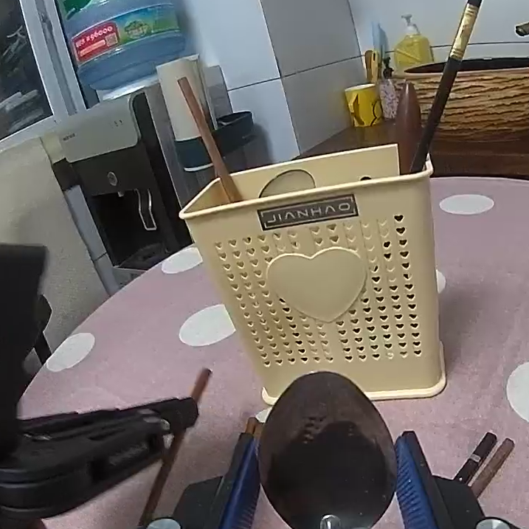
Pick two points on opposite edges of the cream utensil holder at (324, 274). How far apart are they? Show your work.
Physical size ≈ 12.8 cm
Edge pixels: (216, 283), (434, 269)
Size in pixels = √((434 - 216)² + (283 - 269)²) = 218 px
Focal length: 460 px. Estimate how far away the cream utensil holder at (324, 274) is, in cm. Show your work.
Depth = focal length × physical size / size in pixels = 460 × 12.8 / 218 = 27.0 cm
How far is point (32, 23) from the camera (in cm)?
76.5
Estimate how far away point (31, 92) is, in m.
0.862
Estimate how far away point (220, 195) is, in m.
0.285
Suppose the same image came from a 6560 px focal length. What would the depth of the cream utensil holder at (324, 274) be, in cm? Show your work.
Depth = focal length × physical size / size in pixels = 6560 × 12.8 / 218 = 385.2 cm
